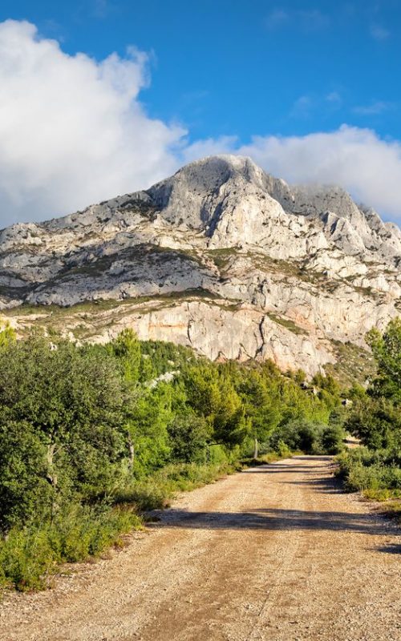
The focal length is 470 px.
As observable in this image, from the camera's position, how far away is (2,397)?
1542 cm

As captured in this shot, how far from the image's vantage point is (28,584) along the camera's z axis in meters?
9.88

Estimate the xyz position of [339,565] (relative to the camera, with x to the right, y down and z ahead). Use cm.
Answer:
(337, 593, 1141)

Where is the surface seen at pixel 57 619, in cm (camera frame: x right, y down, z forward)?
(-253, 529, 833)

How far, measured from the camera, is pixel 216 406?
53.0 metres

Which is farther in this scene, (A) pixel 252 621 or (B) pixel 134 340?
(B) pixel 134 340

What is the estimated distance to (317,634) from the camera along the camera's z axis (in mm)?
7219

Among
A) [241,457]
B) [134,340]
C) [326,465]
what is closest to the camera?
[134,340]

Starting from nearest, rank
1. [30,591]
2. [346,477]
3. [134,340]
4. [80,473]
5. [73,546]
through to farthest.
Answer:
1. [30,591]
2. [73,546]
3. [80,473]
4. [346,477]
5. [134,340]

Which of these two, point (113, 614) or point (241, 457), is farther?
point (241, 457)

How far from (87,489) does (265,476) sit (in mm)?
28812

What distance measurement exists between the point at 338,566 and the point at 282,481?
2586cm

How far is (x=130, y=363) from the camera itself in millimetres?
36500

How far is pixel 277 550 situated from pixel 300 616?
17.8ft

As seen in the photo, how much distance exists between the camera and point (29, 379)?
51.0 ft

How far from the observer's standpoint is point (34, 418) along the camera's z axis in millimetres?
15164

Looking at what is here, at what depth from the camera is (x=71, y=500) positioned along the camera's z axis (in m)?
15.0

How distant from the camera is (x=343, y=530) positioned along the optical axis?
16.1 m

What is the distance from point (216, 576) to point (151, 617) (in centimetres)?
283

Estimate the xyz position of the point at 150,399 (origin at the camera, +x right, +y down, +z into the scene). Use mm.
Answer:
(-3784, 5964, 35594)

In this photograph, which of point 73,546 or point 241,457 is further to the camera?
point 241,457

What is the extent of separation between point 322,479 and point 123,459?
22.5 meters

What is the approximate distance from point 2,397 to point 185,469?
22.0m
